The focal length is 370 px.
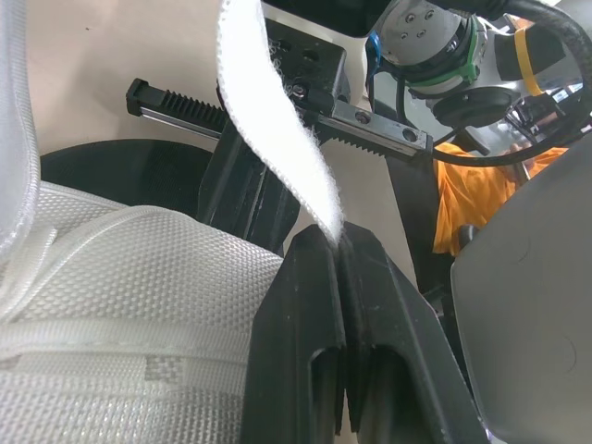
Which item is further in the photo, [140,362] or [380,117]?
[380,117]

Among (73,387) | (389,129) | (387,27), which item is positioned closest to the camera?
(73,387)

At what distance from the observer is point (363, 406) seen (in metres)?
0.063

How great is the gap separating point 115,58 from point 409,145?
15.6 centimetres

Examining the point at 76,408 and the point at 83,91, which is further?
the point at 83,91

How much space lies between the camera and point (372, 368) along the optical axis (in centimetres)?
5.8

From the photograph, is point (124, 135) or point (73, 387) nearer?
point (73, 387)

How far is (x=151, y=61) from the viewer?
20.2 cm

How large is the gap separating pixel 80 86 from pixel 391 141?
14.2cm

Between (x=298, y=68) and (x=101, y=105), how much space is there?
0.322 feet

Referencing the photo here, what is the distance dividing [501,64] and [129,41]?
0.247 meters

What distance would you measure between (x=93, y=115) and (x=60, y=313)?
4.78 inches

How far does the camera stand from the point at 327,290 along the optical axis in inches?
2.51

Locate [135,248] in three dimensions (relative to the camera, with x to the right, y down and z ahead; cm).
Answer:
(-3.9, 0.7, 8.6)

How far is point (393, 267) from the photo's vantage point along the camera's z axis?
6.9 cm

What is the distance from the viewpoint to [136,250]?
0.281ft

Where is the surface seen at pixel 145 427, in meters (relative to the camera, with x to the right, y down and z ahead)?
(-0.029, 0.039, 0.068)

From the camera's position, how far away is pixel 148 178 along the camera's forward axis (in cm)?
16.4

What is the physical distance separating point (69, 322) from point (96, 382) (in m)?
0.013

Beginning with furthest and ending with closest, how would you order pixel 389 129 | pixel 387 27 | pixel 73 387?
pixel 387 27 → pixel 389 129 → pixel 73 387

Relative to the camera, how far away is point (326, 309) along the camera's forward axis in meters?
0.061

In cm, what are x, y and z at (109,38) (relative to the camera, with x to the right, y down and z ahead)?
(-10.0, -9.5, 19.2)

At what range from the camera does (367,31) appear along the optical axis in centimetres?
14.0
